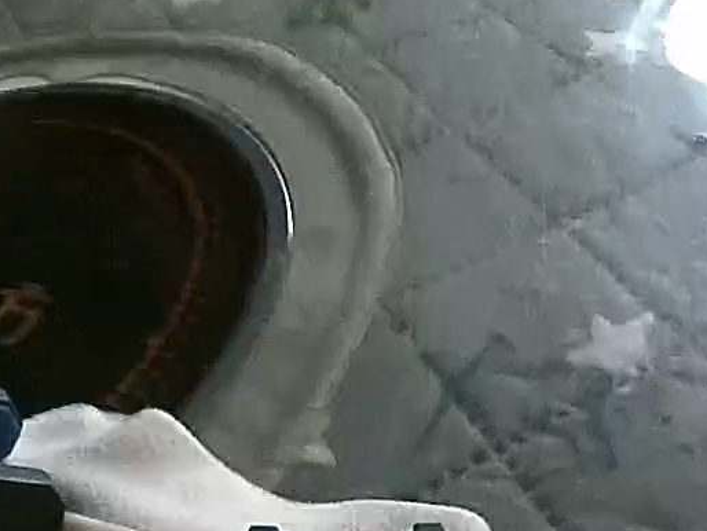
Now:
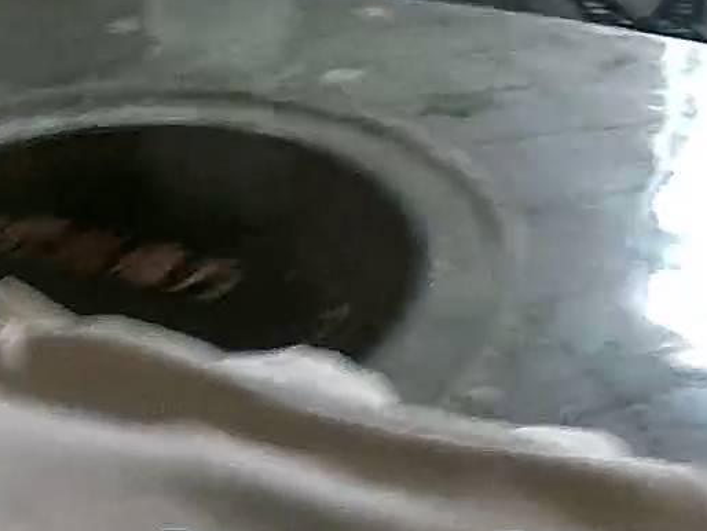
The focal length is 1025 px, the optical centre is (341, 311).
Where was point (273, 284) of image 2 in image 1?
[88, 306]
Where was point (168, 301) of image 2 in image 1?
out of view
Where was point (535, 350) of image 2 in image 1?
[396, 367]
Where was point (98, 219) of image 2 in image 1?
out of view
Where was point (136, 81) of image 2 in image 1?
out of view
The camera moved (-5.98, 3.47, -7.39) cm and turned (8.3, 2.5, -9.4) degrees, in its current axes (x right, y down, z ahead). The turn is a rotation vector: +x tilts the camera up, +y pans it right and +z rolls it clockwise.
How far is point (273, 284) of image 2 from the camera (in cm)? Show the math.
In image 1: (88, 306)
Lens distortion: small
With the camera's turn undone = (88, 306) rotated by (-8.3, -2.5, 9.4) degrees = (30, 410)
Disparity in x = 30 − 273 = -243 px
Pixels from centre = 30 − 341 = -311 px
Depth = (focal length × move right − pixels from centre × move ahead) / disparity = (1025 × (-5.98) − (-311) × (-7.39)) / (-243) = (-6129.5 − 2298.29) / (-243) = -8427.79 / (-243) = 34.7 cm
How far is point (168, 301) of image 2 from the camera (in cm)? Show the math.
In image 1: out of view, so can't triangulate
Depth by eye ≈ 33.2 cm
